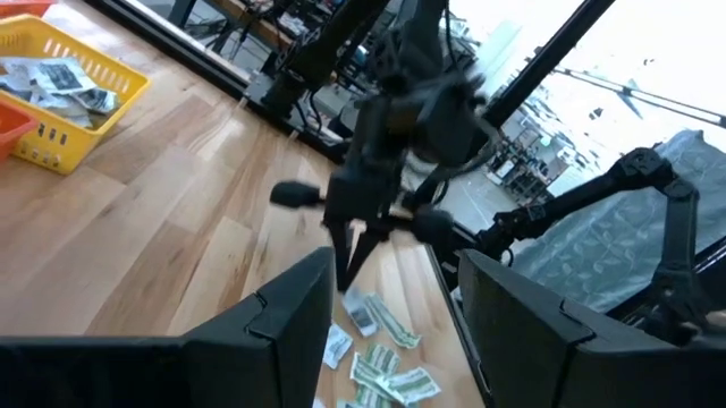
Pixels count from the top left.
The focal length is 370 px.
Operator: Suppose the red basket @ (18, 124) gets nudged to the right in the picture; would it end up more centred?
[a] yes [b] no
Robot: [a] yes
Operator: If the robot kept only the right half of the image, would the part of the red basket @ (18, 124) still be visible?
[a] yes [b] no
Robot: [b] no
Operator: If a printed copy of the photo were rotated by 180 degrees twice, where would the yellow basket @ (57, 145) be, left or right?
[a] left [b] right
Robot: [a] left
